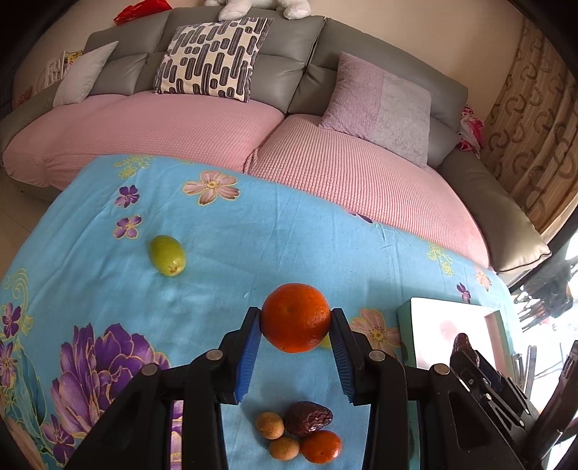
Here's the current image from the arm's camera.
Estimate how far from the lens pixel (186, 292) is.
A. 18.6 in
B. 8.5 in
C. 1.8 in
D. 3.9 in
B.
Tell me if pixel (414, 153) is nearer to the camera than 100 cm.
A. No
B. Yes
B.
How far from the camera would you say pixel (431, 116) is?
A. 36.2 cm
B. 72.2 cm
B.
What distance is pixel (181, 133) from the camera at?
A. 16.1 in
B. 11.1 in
A.
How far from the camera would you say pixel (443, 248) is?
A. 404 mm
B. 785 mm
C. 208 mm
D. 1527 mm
A.
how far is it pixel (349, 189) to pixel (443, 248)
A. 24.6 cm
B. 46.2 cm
A.
